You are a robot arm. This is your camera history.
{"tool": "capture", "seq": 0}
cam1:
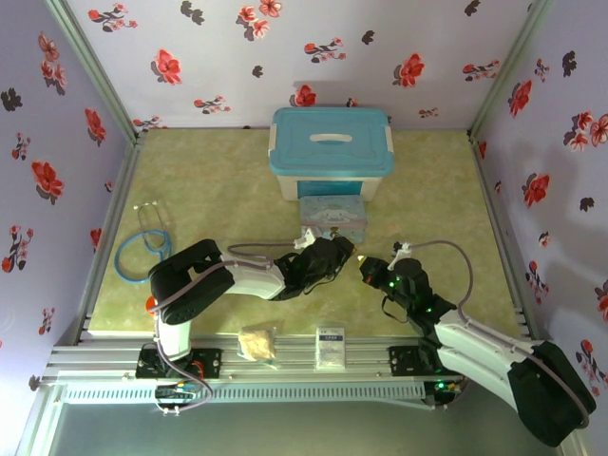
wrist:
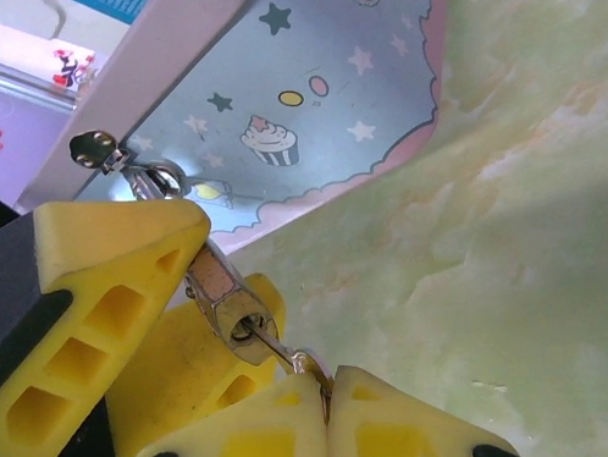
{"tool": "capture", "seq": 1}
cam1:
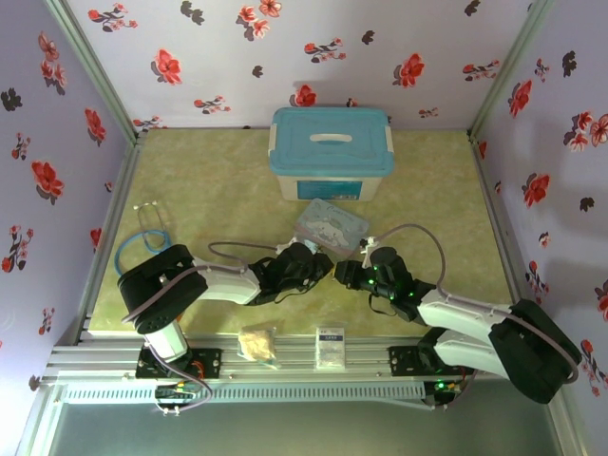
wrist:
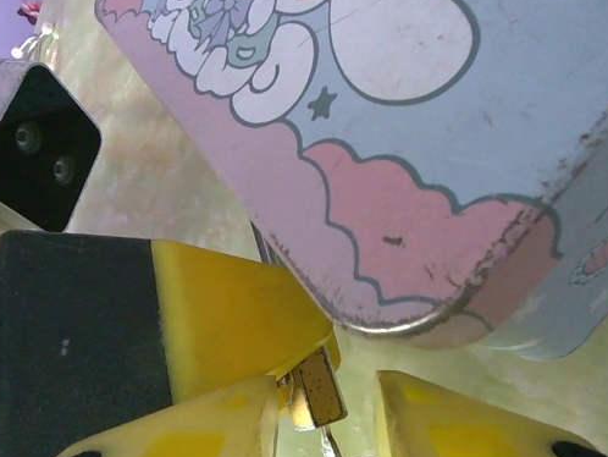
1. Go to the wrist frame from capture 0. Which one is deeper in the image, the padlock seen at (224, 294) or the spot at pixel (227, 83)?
The spot at pixel (227, 83)
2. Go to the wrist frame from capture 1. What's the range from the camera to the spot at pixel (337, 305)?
6.6 cm
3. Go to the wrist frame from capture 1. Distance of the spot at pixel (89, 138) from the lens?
15.9 cm
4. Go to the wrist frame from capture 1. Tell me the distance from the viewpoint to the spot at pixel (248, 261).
10.2 cm
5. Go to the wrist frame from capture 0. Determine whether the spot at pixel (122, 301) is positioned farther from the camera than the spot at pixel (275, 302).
No
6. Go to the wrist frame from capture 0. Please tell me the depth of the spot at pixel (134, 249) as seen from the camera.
10.0 cm
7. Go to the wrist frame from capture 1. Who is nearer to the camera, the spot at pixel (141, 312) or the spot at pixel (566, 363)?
The spot at pixel (141, 312)
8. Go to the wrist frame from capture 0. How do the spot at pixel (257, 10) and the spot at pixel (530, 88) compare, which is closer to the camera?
The spot at pixel (257, 10)
